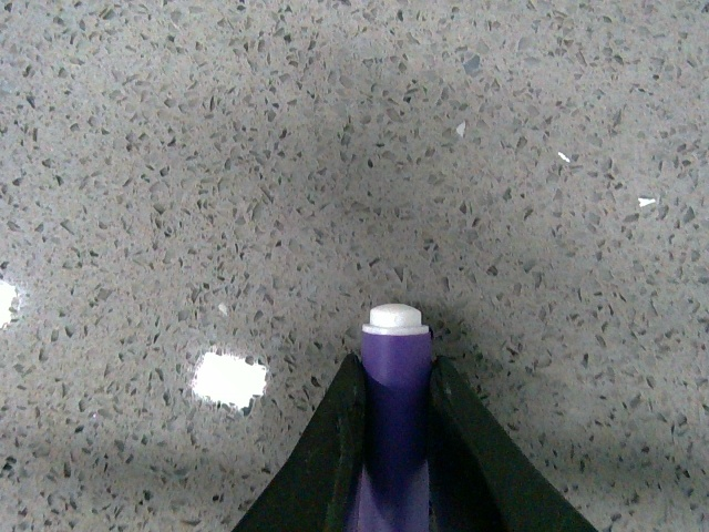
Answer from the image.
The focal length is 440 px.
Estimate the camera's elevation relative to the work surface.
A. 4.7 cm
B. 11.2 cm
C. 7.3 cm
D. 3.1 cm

B. 11.2 cm

